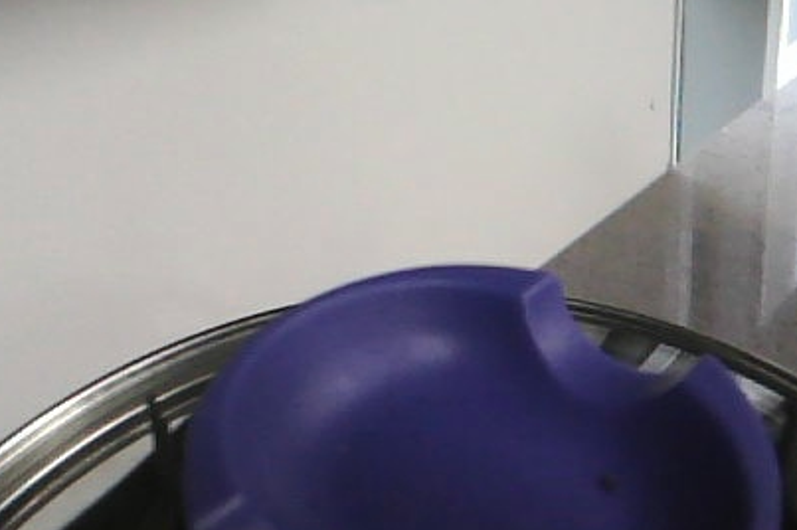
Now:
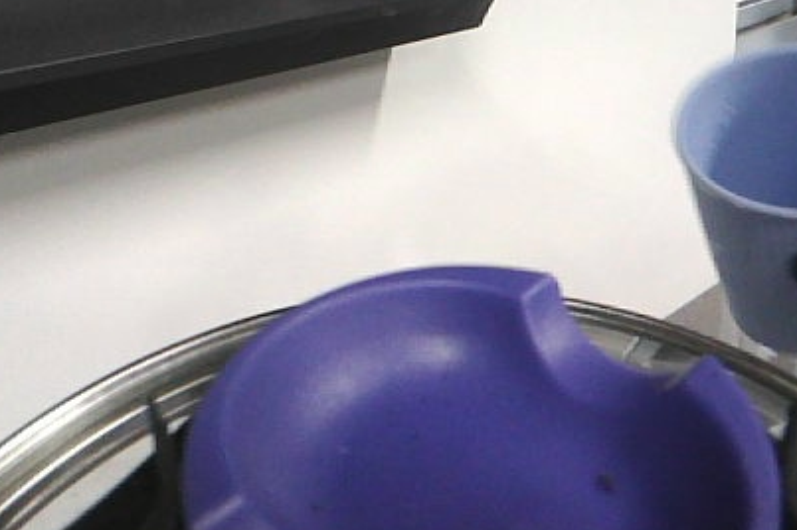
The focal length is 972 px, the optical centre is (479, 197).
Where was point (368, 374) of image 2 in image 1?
moved
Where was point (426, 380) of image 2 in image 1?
moved
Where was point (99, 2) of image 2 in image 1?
out of view
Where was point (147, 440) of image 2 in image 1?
on the gripper
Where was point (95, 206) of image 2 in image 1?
out of view
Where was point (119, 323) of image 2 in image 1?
out of view
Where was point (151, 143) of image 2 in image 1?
out of view
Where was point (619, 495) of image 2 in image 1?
moved
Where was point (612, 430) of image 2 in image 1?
moved
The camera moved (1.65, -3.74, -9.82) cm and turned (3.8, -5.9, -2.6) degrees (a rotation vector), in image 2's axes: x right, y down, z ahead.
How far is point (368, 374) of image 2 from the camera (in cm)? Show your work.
Same point in image 1: it moved, so can't triangulate
Depth ~ 12.4 cm
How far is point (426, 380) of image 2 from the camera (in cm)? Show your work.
Same point in image 1: it moved, so can't triangulate
Depth ~ 12.5 cm
